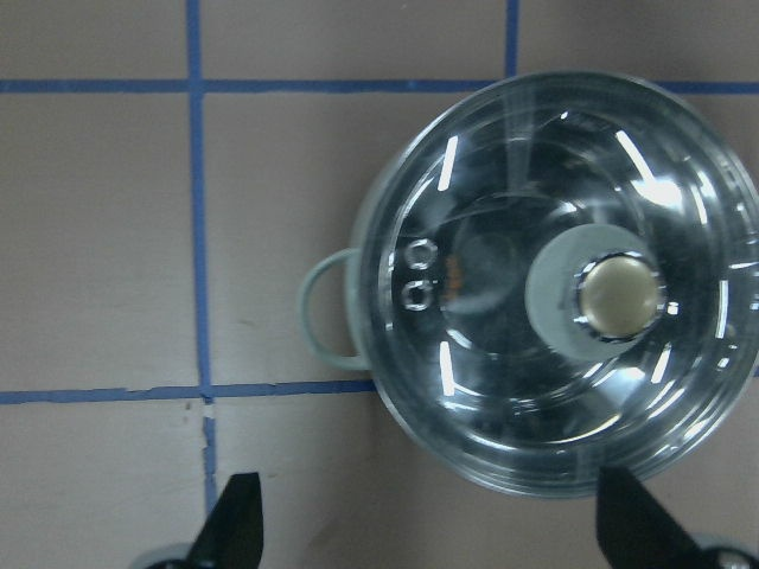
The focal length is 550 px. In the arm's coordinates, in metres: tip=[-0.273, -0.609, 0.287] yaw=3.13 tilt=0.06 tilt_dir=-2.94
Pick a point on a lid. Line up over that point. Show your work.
Lid: pixel (560, 291)
Where the gripper would land: (387, 361)
Error right in the image ~ 0.081 m
Error up in the image ~ 0.044 m
Image right, in the arm's axes = (cos(yaw), sin(yaw)) = (cos(3.13), sin(3.13)) = (-1.000, 0.012)
Image up, in the arm's axes = (-sin(yaw), cos(yaw)) = (-0.012, -1.000)
Move = error right * image right + error up * image up = 0.081 * (-1.000, 0.012) + 0.044 * (-0.012, -1.000) = (-0.082, -0.043) m
New position = tip + move = (-0.273, -0.609) + (-0.082, -0.043) = (-0.355, -0.652) m
Length of the move = sqrt((-0.082)**2 + (-0.043)**2) = 0.093 m
Lined up to begin with (within 0.02 m)? 0.093 >= 0.02, so no
